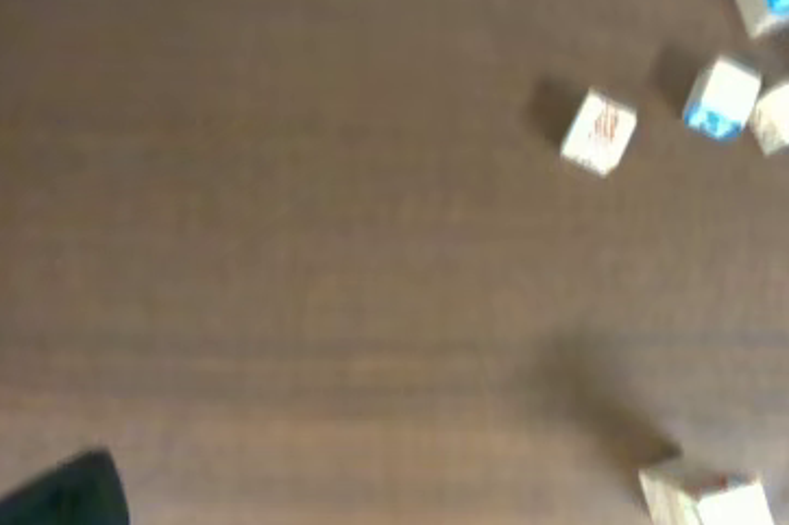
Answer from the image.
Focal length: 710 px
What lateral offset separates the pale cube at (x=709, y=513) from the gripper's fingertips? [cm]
Looks like 10.3 cm right.
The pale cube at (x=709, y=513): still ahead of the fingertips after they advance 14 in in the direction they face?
no
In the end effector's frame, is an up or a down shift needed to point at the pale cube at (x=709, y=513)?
Move down.
